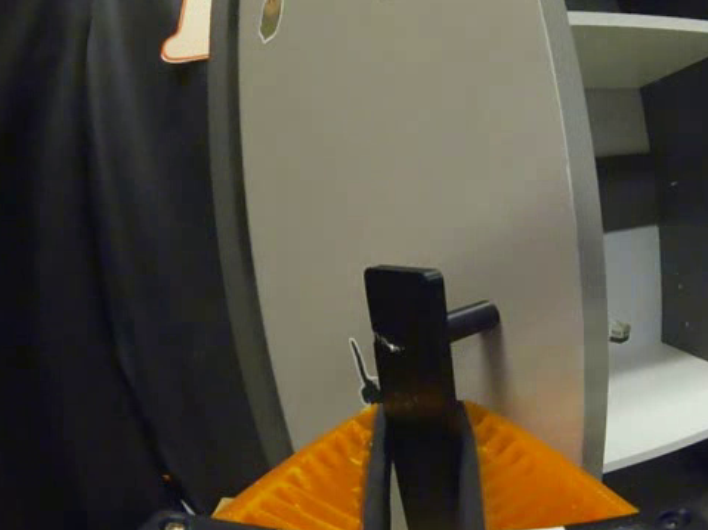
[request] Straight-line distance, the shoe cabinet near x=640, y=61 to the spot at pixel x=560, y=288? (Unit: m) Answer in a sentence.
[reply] The straight-line distance between the shoe cabinet near x=640, y=61 and the spot at pixel x=560, y=288 is 0.48 metres.
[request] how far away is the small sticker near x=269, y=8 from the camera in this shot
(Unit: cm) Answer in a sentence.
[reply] In this image, the depth of the small sticker near x=269, y=8 is roughly 25 centimetres.
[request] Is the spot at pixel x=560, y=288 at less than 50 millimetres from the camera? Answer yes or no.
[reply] no
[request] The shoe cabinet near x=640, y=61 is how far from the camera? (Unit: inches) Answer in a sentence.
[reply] In camera coordinates, the shoe cabinet near x=640, y=61 has a depth of 16 inches.
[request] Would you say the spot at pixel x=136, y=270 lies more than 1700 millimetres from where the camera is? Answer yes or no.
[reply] no
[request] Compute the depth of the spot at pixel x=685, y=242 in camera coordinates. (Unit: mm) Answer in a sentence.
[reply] Relative to the camera, the spot at pixel x=685, y=242 sits at a depth of 529 millimetres.
